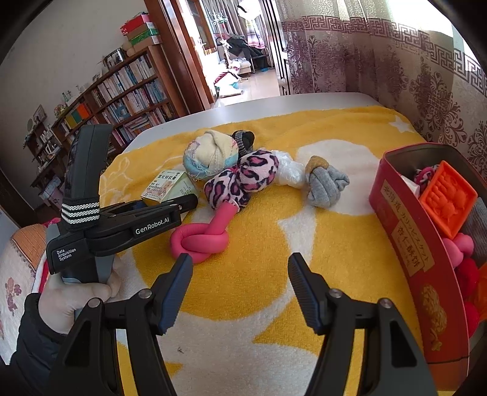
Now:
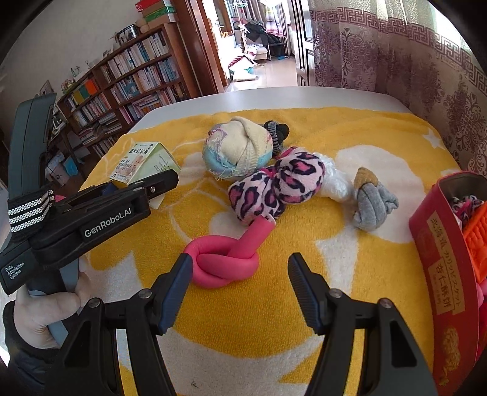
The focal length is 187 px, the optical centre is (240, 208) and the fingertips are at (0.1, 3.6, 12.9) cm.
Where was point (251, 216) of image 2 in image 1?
[220, 203]
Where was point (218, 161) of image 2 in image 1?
[194, 166]
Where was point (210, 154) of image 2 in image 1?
[188, 161]
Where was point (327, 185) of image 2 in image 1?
[282, 174]
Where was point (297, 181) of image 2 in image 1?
[252, 171]
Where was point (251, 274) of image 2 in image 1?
[223, 250]
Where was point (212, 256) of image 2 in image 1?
[191, 236]
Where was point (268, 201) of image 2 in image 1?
[232, 191]
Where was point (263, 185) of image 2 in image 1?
[228, 179]
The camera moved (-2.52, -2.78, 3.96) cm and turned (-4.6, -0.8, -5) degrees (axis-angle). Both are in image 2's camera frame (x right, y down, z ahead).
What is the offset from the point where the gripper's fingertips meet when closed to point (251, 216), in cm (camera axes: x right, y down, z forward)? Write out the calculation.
In image 1: (220, 203)
Lens distortion: small
With the camera's turn undone = (220, 203) rotated by (4.6, 0.8, 5) degrees = (224, 186)
Shift in y = 186 - 216 = -30 px
Pixels from centre = 186 - 208 = -22 px
Depth = (focal length · move down - pixels from centre · move ahead) / shift = (187 · (-2.78) - (-22) · 3.96) / (-30) = (-519.86 - (-87.12)) / (-30) = -432.74 / (-30) = 14.4 cm
Right of the camera = (x - centre x) · depth / focal length = (251 - 240) · 14.4 / 187 = 0.8 cm
Down from the camera = (y - centre y) · depth / focal length = (216 - 208) · 14.4 / 187 = 0.6 cm
From the fingertips = (right, down, depth) - fingertips = (0.8, 0.6, 14.4) - (0.1, 3.6, 12.9) = (0.7, -3.0, 1.5) cm
Between the fingers? no
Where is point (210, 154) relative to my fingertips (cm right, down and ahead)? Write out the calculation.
In image 1: (188, 161)
Lens distortion: too large to triangulate
Estimated depth ≈ 16.1 cm
Right of the camera ≈ -2.6 cm
Down from the camera ≈ -4.8 cm
From the fingertips = (right, down, depth) - fingertips = (-2.6, -4.8, 16.1) - (0.1, 3.6, 12.9) = (-2.7, -8.4, 3.2) cm
Between the fingers? no
